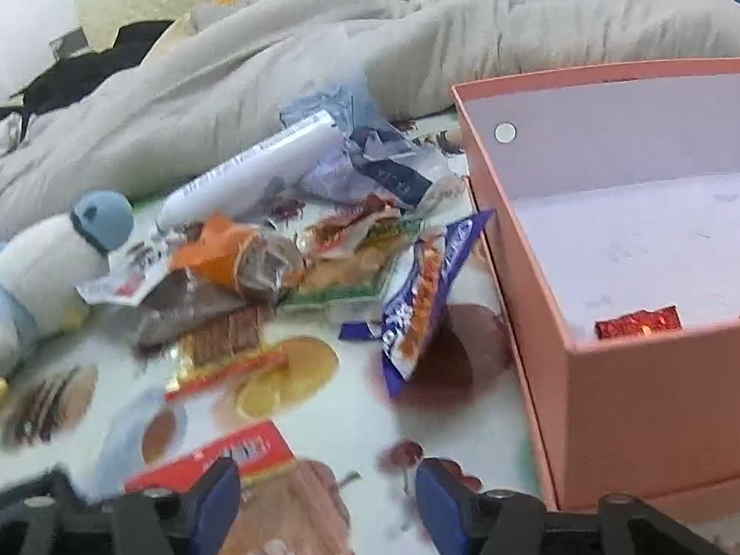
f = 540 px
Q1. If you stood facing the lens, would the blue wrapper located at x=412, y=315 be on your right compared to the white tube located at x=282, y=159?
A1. no

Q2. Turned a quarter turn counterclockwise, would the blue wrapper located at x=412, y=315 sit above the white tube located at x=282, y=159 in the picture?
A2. yes

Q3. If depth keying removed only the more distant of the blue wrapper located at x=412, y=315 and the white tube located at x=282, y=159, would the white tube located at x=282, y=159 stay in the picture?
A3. no

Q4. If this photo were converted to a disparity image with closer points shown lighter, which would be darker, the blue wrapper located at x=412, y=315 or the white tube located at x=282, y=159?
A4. the white tube

